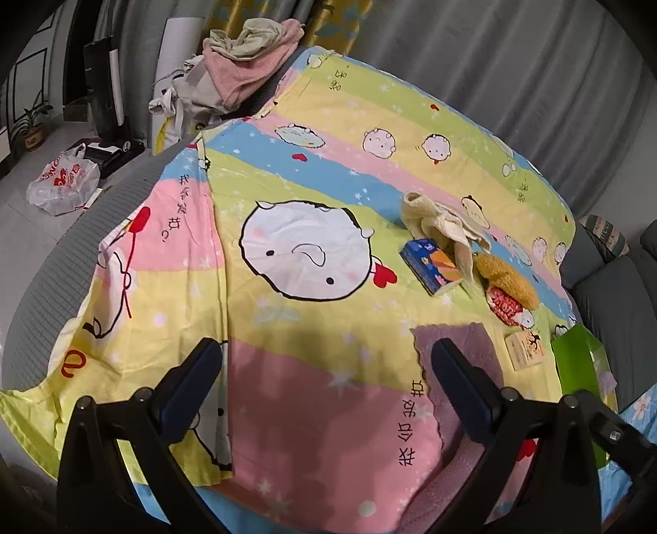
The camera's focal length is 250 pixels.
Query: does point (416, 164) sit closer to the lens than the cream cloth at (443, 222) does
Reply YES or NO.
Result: NO
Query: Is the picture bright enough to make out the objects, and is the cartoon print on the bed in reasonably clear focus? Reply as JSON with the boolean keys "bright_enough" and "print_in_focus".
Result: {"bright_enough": true, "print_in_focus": true}
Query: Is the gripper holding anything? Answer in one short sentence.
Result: No, the gripper's jaws are open and empty.
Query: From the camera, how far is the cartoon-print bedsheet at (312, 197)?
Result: It's roughly 32 centimeters from the lens.
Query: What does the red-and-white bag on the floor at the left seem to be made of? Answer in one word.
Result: Plastic
